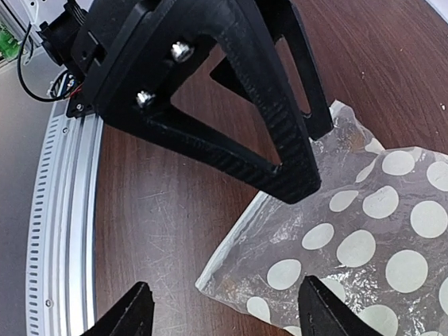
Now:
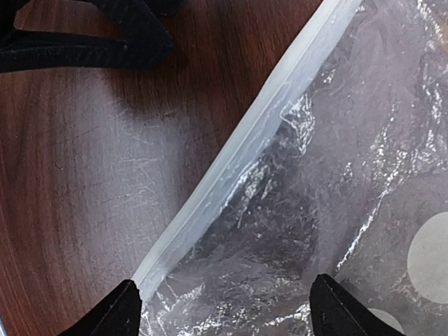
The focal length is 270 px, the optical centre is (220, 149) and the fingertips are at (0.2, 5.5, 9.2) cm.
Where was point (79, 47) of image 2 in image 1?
[230, 153]
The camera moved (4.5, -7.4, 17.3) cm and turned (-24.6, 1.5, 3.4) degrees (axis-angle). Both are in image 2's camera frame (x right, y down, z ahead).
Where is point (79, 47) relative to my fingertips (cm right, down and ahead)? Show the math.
Match in image 1: (230, 153)
Lens distortion: too large to triangulate
Estimated depth ~ 8.2 cm
Right of the camera ~ -5.0 cm
Down from the camera ~ -3.6 cm
Offset = (right, down, depth) - fingertips = (-5.0, -3.6, 8.2) - (0.2, 5.5, 9.2) = (-5.2, -9.1, -1.0) cm
Would closing now pinch that exact spot? no
